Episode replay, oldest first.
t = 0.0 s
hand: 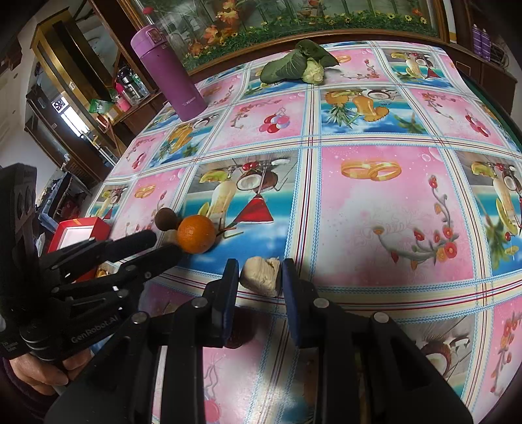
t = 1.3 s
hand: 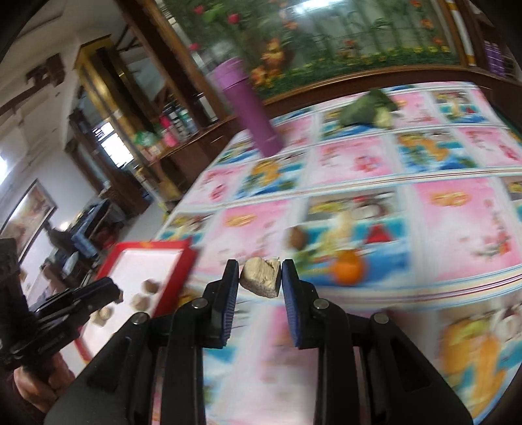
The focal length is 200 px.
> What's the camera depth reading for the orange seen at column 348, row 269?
The depth is 14.5 cm.
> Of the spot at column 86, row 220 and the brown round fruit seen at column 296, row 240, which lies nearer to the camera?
The nearer one is the brown round fruit seen at column 296, row 240.
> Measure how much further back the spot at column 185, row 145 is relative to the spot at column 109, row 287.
The spot at column 185, row 145 sits 133.5 cm further back.
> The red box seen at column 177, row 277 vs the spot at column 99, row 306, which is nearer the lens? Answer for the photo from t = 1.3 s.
The spot at column 99, row 306, it seems.
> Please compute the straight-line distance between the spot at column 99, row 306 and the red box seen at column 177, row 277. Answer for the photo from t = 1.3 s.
I get 12.6 cm.
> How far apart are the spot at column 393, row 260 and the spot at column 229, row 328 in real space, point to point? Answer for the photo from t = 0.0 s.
Roughly 10.5 cm in a straight line.
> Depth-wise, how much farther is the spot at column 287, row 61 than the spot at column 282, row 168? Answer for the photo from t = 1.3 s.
The spot at column 287, row 61 is farther by 61.9 cm.
